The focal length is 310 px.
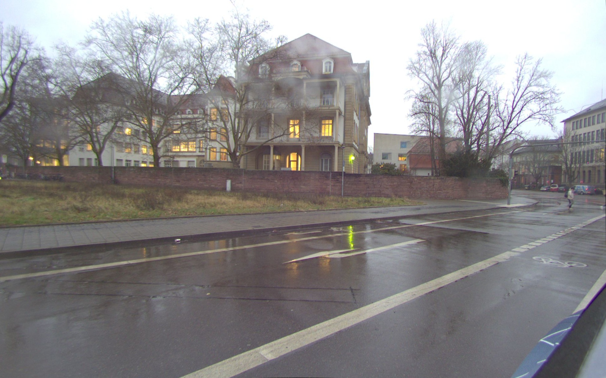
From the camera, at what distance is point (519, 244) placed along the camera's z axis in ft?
27.4

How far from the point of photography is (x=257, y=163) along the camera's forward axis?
152 ft

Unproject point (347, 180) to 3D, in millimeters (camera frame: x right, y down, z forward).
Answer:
(4717, -406, 30566)

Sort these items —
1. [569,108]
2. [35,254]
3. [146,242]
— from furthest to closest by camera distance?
[569,108], [146,242], [35,254]

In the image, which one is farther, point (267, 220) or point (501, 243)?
point (267, 220)

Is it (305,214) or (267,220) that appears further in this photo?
(305,214)

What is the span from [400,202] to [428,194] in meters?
12.2

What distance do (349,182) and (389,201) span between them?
353 inches

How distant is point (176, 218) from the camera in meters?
10.8

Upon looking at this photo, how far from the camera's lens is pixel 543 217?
16138 millimetres

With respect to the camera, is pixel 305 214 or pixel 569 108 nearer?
pixel 305 214

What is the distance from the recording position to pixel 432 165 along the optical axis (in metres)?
66.5

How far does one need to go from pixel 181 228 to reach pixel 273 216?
13.4 ft

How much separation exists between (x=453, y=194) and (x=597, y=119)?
72.7 m

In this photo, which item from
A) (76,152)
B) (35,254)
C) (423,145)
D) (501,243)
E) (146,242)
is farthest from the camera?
(76,152)

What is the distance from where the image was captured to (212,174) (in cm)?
3397

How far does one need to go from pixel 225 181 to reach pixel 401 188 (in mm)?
18172

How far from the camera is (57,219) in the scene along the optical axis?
9.18 meters

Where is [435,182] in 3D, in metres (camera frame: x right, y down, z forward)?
(13.70, -0.31, 31.50)

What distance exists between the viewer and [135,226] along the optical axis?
9219 millimetres

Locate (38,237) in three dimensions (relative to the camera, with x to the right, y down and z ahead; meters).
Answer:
(-6.21, 1.19, 7.48)

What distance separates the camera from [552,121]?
3138 centimetres

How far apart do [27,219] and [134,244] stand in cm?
392
